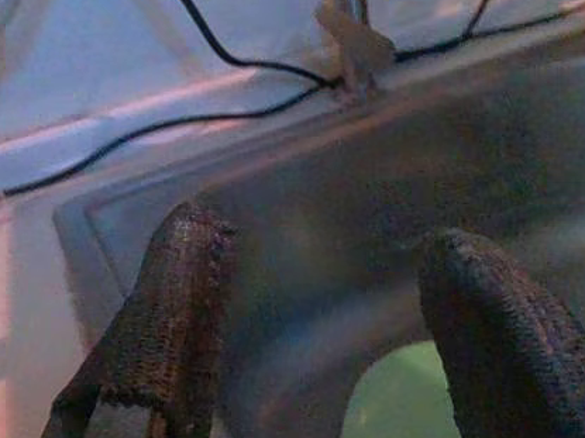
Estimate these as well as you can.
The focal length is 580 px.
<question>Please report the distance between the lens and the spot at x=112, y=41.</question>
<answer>39.2cm</answer>
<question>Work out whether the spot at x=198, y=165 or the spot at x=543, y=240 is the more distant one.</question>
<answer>The spot at x=543, y=240</answer>
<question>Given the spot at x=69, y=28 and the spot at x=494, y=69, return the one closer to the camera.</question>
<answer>The spot at x=69, y=28</answer>
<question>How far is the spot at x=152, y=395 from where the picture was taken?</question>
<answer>6.1cm</answer>
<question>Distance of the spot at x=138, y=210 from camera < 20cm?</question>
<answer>No</answer>
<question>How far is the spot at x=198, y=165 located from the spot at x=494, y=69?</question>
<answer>25.0cm</answer>
